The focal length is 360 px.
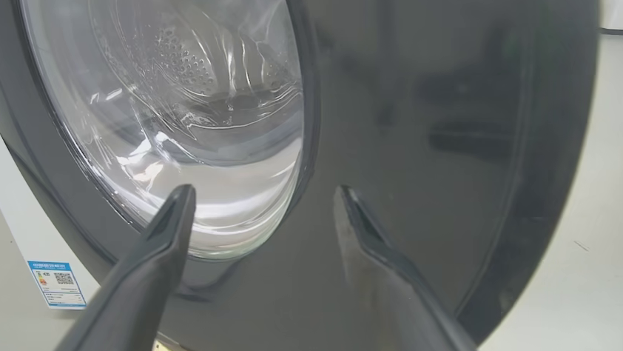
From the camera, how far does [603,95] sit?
5.437 ft

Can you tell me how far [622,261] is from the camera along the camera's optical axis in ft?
2.670

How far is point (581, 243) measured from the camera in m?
0.851

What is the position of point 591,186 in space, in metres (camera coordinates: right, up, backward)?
(0.727, -0.027, -1.040)

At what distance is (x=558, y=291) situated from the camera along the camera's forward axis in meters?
0.733

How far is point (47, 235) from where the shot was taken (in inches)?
18.14

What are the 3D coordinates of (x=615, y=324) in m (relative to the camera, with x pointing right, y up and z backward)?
(0.506, -0.248, -0.681)

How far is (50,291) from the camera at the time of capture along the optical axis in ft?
1.727

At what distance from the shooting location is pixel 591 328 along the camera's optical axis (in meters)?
0.672

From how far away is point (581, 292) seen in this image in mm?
736

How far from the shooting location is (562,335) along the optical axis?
2.149 feet
